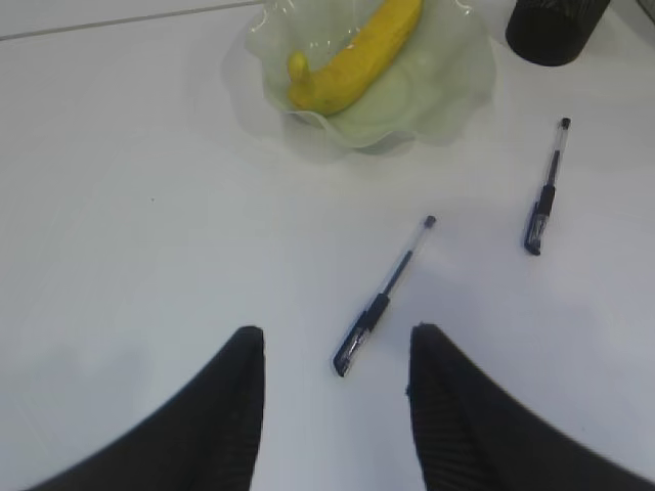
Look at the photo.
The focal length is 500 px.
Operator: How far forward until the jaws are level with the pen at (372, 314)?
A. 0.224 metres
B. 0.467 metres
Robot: A
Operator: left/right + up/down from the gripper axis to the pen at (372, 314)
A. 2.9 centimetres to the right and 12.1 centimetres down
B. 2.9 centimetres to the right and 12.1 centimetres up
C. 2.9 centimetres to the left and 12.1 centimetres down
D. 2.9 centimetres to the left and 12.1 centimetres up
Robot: A
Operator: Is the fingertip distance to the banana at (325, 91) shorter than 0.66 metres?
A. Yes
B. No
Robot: A
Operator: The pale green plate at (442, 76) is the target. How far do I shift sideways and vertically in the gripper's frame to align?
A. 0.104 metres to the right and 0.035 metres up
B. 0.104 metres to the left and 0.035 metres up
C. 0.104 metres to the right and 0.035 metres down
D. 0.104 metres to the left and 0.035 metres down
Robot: A
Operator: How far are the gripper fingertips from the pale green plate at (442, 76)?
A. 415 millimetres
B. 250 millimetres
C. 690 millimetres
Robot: A
